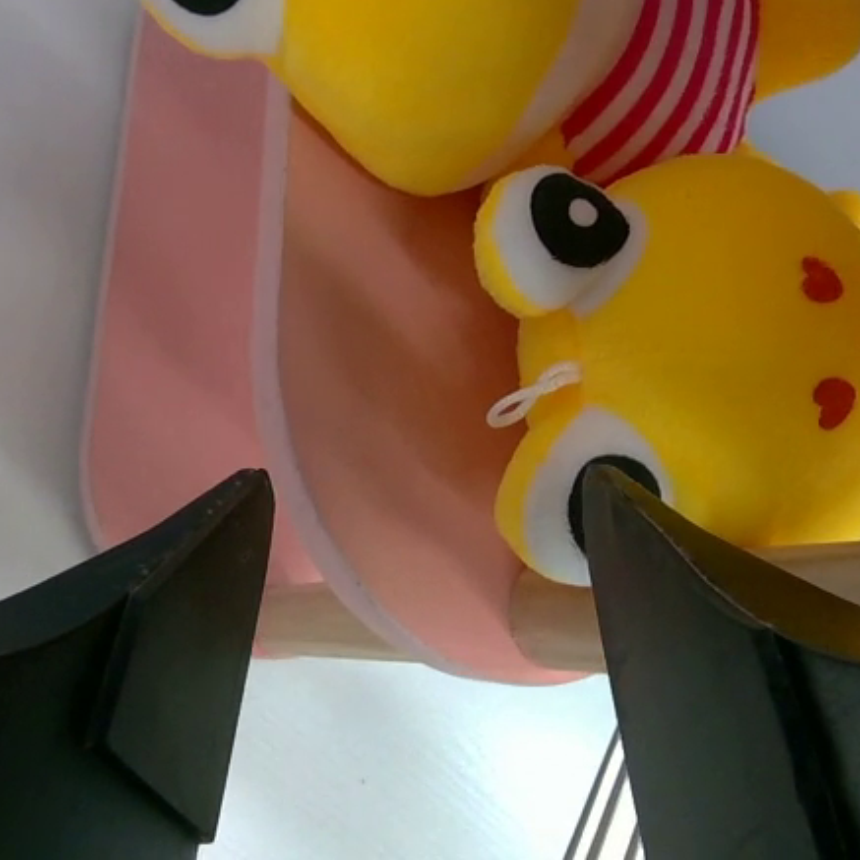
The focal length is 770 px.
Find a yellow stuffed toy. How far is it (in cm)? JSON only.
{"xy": [721, 343], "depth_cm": 16.7}
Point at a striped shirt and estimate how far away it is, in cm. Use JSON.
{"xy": [674, 97], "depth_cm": 19.9}
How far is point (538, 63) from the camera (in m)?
0.17
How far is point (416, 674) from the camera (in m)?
0.41
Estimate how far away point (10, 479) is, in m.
0.31
